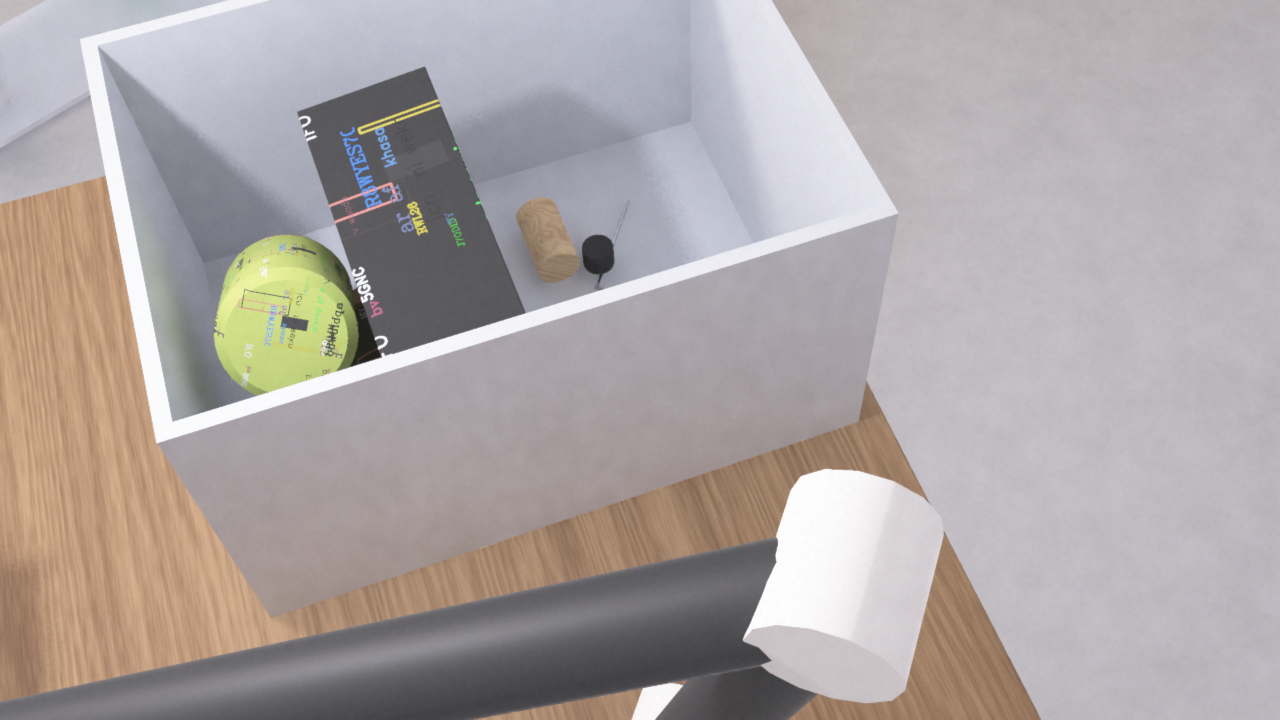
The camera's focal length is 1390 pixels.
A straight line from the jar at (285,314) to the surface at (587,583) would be 0.339 m long.
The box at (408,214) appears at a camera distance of 0.796 m.
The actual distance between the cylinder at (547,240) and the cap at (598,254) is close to 0.037 m.
